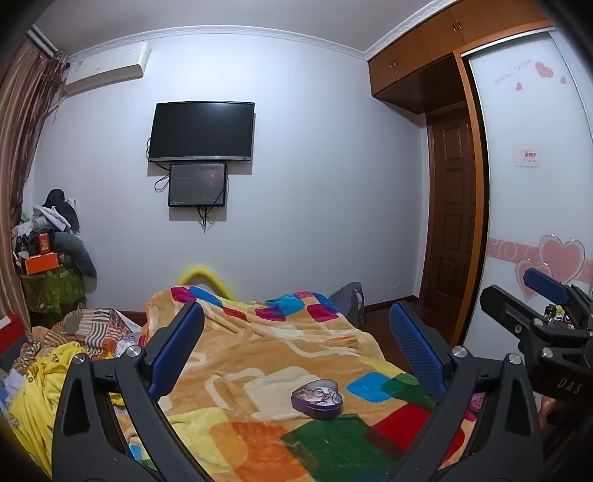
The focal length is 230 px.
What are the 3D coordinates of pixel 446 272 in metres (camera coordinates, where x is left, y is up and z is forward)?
(-1.406, -0.310, 1.789)

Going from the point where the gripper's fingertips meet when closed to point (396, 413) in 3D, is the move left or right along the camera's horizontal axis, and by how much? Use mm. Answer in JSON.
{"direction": "right", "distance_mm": 189}

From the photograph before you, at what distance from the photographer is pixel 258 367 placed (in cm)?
47.4

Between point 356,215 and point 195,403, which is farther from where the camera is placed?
point 356,215

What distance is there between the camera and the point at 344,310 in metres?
1.594

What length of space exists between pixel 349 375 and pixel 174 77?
201.7 centimetres

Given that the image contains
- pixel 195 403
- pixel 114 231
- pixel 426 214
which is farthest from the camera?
pixel 426 214

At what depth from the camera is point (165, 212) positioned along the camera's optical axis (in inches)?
54.02

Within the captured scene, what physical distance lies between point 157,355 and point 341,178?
1.805 meters

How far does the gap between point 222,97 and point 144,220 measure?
1041mm

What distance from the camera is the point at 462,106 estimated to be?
138.8cm

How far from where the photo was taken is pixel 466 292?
3.283ft

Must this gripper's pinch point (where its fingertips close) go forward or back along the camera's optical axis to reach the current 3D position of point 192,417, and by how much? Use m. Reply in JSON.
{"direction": "forward", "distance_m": 0.146}

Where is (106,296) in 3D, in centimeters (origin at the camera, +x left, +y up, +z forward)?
(147.6, -44.3, 126.3)

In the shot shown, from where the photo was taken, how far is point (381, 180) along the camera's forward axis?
1.870 m

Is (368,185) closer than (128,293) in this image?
No

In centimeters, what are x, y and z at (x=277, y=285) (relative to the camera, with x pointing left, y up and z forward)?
(14.6, -34.7, 169.6)

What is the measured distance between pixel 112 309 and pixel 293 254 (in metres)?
1.279

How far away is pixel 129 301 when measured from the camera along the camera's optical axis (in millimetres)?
1338

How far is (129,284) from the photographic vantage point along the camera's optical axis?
4.364 feet

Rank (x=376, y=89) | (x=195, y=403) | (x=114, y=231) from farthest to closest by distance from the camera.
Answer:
1. (x=376, y=89)
2. (x=114, y=231)
3. (x=195, y=403)

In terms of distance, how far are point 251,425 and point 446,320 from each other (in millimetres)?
2121

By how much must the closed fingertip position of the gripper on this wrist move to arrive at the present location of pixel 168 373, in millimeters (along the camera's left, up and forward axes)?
(50, -18, -63)

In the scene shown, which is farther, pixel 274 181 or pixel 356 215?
pixel 356 215

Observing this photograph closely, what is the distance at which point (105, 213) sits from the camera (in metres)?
1.209

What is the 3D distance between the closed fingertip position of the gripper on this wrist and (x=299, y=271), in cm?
162.0

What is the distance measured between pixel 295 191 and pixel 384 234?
0.904 metres
